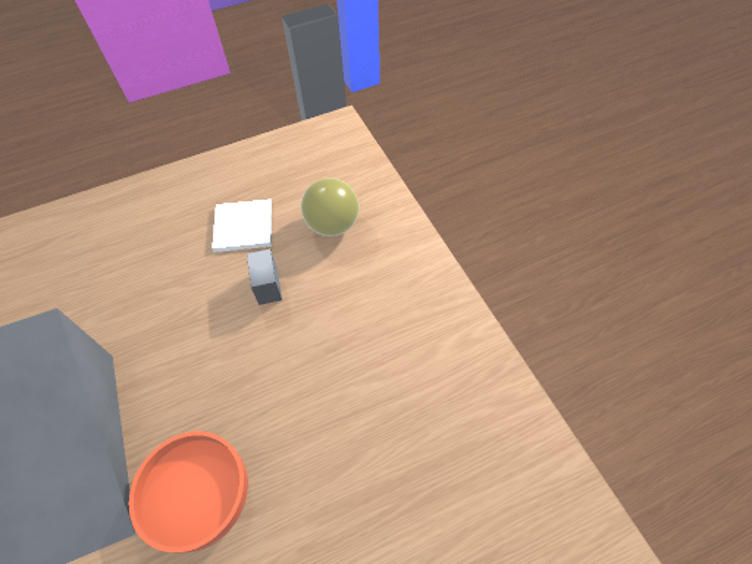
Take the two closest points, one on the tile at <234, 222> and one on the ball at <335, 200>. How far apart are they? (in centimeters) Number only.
4.5
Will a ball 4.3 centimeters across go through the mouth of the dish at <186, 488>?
yep
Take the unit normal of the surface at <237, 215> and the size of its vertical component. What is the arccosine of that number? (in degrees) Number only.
0
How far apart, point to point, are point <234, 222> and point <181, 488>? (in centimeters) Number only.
30.0
